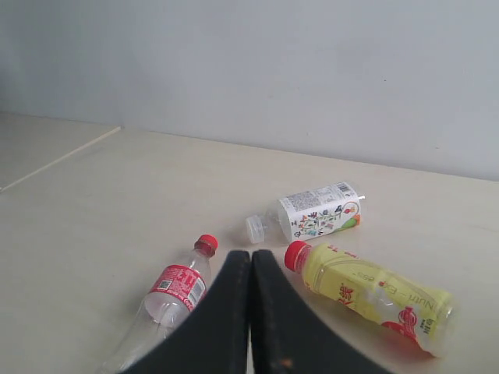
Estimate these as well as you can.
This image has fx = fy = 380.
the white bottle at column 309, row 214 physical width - 7 cm
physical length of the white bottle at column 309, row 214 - 17 cm
